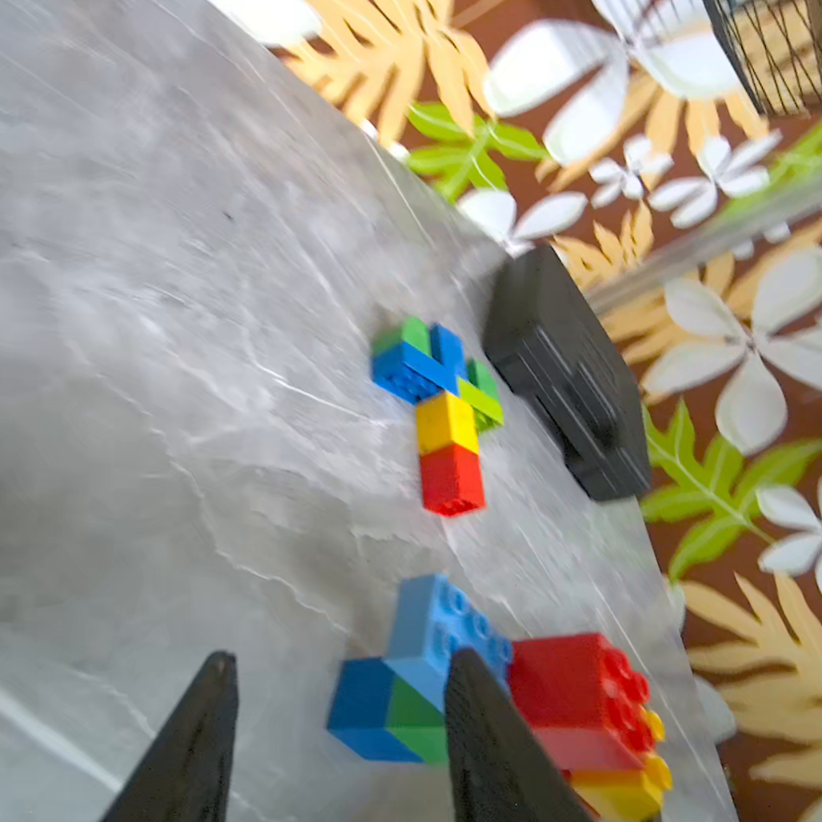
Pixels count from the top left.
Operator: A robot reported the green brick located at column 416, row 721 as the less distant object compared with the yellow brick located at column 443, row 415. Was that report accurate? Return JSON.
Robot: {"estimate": "yes"}
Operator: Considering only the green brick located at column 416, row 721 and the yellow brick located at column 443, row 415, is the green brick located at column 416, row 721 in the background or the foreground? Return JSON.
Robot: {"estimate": "the foreground"}
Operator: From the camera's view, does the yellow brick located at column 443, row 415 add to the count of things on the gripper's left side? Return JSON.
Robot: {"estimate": "no"}
